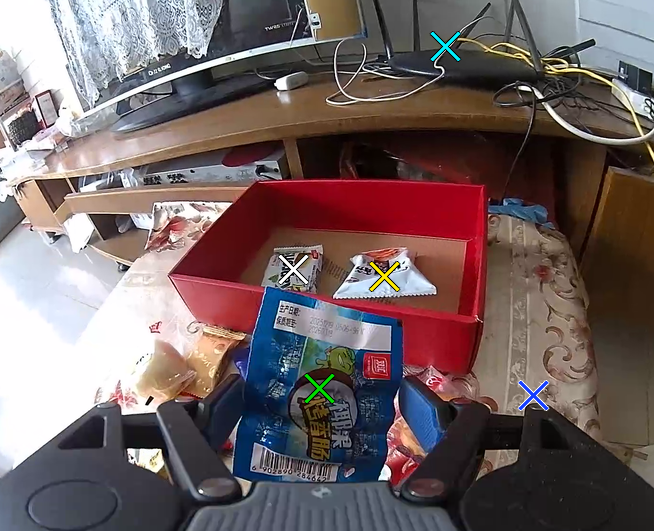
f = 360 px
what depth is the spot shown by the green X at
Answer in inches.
5 inches
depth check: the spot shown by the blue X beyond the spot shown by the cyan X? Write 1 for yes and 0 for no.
0
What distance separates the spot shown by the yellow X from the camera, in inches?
11 inches
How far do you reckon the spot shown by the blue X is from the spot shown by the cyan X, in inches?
22 inches
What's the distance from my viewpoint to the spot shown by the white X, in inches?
15 inches
